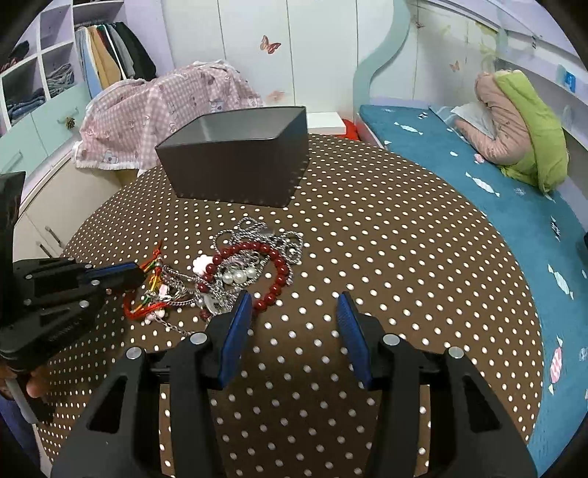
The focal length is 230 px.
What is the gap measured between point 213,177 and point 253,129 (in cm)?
5.9

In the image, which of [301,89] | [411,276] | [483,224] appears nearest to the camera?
[411,276]

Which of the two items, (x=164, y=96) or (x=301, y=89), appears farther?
(x=301, y=89)

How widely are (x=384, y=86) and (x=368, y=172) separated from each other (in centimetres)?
134.8

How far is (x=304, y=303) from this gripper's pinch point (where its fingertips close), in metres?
0.015

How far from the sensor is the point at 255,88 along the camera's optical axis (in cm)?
117.9

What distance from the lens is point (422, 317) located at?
12.4 cm

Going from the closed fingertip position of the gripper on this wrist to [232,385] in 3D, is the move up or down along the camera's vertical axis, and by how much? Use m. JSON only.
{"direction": "down", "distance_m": 0.048}

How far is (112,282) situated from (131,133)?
852mm

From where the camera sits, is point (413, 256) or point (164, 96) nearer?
point (413, 256)

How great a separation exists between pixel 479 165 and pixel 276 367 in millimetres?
1144

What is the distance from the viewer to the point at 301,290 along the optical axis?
14.9 cm

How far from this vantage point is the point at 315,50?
3.240 ft

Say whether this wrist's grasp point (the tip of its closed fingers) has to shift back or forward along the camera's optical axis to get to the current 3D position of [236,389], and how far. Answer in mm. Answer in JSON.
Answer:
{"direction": "back", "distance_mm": 22}

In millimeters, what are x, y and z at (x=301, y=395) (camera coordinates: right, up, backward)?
(4, -85, -103)

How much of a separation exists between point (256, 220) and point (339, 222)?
0.236 feet

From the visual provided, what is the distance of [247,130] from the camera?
17.7 centimetres

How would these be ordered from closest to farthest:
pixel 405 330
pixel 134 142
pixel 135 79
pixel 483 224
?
pixel 405 330 < pixel 483 224 < pixel 134 142 < pixel 135 79

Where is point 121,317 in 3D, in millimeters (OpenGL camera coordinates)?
(-144, -65, -141)

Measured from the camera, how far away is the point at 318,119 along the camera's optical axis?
1.199 m

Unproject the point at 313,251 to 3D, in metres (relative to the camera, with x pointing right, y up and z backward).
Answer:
(0.015, -0.009, -0.170)

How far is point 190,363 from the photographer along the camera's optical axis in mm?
61

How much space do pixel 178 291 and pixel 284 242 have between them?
0.091 m

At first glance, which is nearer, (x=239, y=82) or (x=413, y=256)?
(x=413, y=256)

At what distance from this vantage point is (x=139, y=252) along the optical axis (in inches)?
7.39

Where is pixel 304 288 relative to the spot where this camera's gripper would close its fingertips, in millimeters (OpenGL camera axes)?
(6, 4, -20)

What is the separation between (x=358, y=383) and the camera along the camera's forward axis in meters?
0.104
